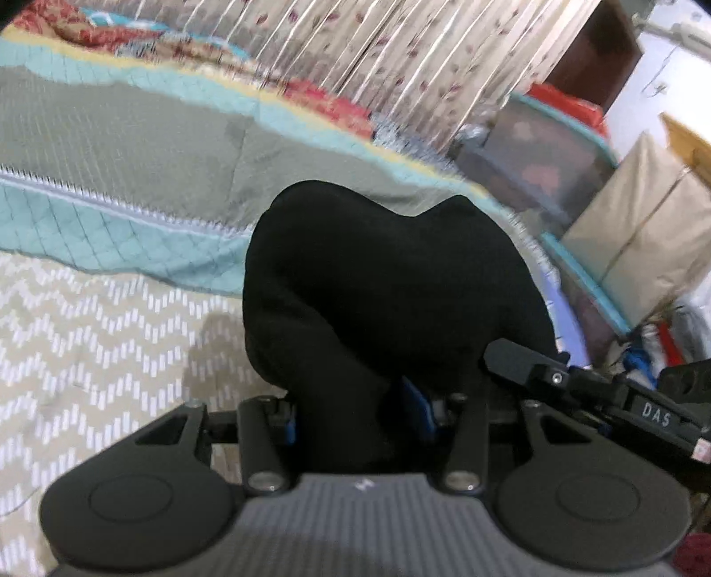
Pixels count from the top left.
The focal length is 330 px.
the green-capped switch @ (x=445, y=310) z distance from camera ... Not visible
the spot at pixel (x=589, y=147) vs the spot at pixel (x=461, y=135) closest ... The spot at pixel (x=589, y=147)
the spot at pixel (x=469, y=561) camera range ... 1.5 inches
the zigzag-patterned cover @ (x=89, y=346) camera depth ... 7.0 inches
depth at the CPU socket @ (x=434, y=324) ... Not in this picture
